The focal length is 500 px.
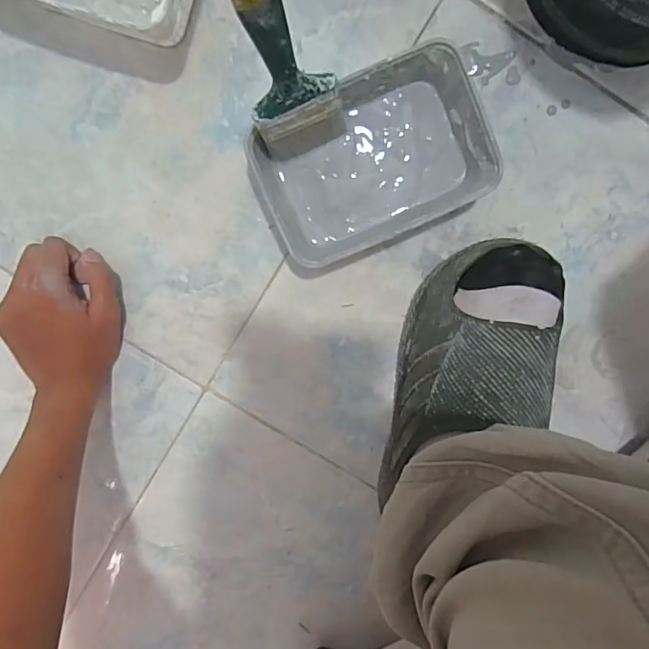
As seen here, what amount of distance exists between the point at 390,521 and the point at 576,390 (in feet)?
0.910

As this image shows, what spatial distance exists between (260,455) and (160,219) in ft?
0.761

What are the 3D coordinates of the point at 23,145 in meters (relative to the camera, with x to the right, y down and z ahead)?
(-0.259, -0.154, 0.432)

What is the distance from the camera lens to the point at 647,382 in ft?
1.487

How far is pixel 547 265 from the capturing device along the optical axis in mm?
379

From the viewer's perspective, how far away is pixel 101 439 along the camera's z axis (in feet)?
1.537

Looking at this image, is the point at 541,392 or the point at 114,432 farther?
the point at 114,432

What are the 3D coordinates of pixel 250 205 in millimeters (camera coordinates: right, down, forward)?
(-63, -102, 429)

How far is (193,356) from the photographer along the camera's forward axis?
1.498ft

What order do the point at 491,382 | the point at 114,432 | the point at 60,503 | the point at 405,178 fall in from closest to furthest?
the point at 60,503 < the point at 491,382 < the point at 405,178 < the point at 114,432

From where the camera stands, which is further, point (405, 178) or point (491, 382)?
point (405, 178)

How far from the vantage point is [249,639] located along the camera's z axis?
20.11 inches

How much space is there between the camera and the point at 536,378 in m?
0.378

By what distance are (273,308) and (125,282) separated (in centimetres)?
13.5

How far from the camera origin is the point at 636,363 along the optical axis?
44.9cm

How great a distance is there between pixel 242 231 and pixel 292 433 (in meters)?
0.190

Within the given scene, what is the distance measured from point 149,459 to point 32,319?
0.164 meters

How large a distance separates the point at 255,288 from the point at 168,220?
95 mm

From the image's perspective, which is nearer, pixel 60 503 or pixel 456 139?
pixel 60 503

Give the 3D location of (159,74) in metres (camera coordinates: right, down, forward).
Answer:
(-0.138, -0.208, 0.417)

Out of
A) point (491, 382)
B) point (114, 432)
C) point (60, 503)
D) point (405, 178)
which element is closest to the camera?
point (60, 503)

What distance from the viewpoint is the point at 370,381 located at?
452 millimetres

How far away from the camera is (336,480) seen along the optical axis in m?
0.475
